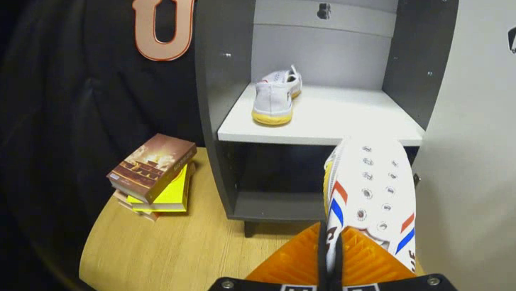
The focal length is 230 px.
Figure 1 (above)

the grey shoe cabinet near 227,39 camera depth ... 31.9cm.
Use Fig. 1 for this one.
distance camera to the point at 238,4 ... 32.7cm.
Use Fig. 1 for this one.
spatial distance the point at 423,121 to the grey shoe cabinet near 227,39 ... 36.3cm.
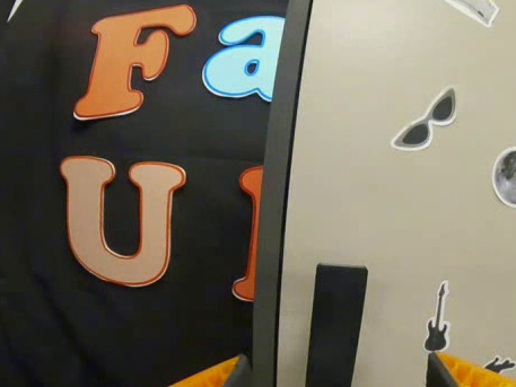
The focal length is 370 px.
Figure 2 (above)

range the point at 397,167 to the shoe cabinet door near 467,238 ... 7.7cm.
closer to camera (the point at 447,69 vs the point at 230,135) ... The point at 447,69.
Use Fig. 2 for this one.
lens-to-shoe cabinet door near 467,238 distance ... 22.4cm.
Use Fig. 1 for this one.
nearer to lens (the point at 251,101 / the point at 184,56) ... The point at 251,101.
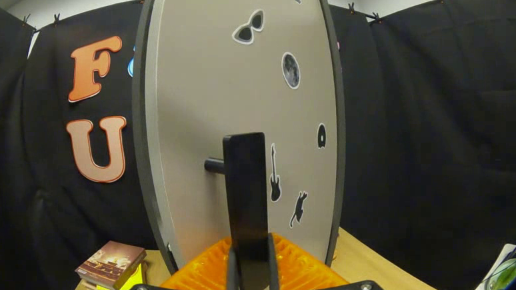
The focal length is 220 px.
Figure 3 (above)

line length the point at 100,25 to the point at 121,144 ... 63.3cm.
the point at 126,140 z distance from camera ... 64.1cm.
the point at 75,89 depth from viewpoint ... 59.8cm.
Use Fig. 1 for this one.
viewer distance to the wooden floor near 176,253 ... 45.3cm.
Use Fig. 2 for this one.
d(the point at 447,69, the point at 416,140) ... 6.5cm.
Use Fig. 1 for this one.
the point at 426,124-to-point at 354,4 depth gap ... 9.5cm.
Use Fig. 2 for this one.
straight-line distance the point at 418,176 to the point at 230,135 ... 46.7cm.
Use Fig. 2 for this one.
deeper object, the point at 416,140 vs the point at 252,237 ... The point at 252,237.
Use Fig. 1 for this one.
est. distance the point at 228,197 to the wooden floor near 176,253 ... 23.5cm.
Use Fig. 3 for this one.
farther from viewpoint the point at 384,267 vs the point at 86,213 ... The point at 86,213.
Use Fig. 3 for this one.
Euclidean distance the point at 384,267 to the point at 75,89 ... 136.3cm.
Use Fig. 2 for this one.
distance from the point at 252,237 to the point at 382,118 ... 44.0cm.
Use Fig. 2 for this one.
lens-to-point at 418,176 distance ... 22.6cm.
